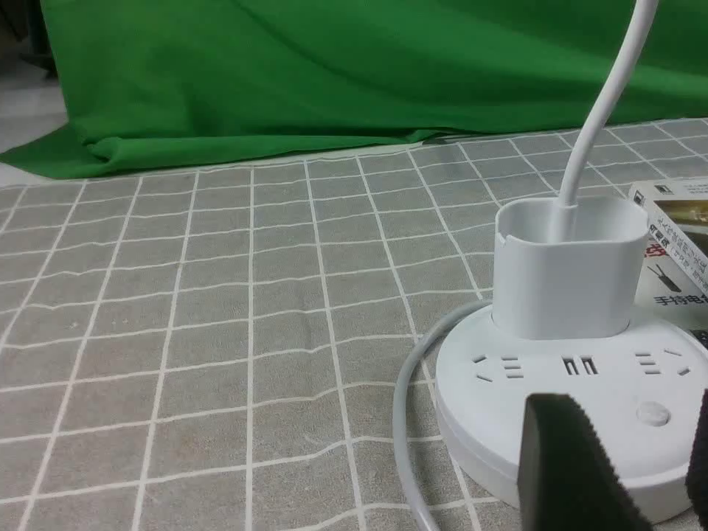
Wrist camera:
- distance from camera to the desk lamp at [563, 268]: 302 millimetres
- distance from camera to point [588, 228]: 325 millimetres
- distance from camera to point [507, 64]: 639 millimetres
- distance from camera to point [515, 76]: 643 millimetres
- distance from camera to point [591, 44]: 645 millimetres
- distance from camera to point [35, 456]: 338 millimetres
